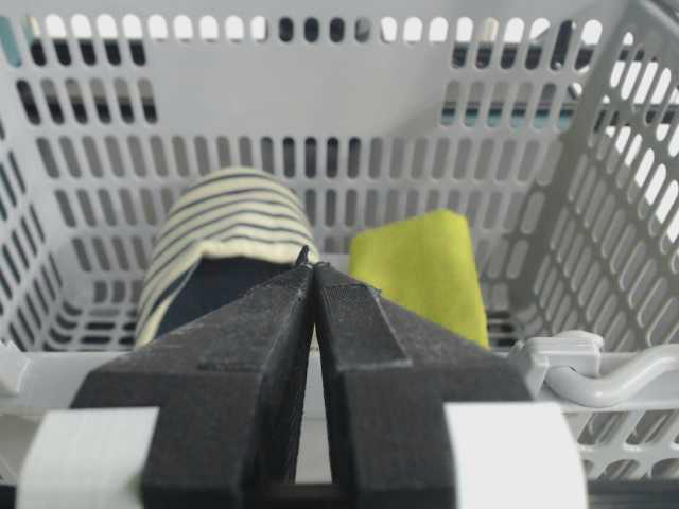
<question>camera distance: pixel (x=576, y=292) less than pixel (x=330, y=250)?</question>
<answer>yes</answer>
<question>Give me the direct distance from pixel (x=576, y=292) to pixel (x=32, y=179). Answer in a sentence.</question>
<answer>The distance is about 0.405 m.</answer>
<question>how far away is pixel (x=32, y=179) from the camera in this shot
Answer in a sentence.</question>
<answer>That's 0.500 m.</answer>
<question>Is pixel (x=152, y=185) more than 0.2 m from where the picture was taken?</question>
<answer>yes</answer>
